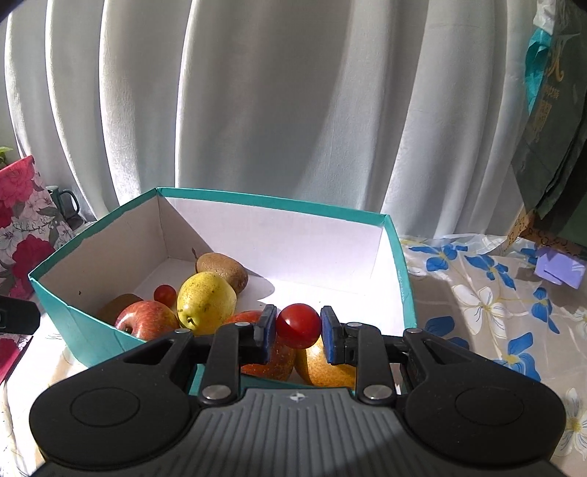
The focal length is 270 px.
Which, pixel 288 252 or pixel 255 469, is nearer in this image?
pixel 255 469

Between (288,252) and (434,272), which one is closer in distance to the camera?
(288,252)

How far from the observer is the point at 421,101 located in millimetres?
340

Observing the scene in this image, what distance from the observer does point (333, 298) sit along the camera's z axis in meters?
0.319

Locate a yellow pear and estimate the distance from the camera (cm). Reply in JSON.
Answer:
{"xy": [206, 298], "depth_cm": 22.6}

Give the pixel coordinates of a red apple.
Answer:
[274,358]

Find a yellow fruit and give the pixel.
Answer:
(323, 367)

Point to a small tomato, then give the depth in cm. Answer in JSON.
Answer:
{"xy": [164, 293], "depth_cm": 27.7}

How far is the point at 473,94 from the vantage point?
1.013 ft

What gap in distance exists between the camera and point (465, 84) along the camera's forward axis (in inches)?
11.95

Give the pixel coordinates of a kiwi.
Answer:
(222,269)

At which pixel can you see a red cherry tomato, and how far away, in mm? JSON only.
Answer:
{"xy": [298, 326], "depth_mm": 126}

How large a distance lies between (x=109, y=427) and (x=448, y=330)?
326 millimetres

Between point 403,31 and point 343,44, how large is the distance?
0.318 feet

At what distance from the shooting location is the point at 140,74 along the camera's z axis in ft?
0.973

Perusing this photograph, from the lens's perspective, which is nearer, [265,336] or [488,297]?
[265,336]

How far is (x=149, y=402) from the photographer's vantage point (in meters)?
0.047

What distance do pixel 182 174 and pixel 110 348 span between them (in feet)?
1.015

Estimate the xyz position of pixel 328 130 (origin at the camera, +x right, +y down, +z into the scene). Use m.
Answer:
(0.047, -0.175, 0.385)

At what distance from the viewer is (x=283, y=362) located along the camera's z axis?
180 mm

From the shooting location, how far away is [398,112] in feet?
1.187

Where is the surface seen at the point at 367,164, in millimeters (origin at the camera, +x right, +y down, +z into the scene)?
(110, -129, 405)

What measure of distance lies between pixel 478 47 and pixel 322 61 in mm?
253
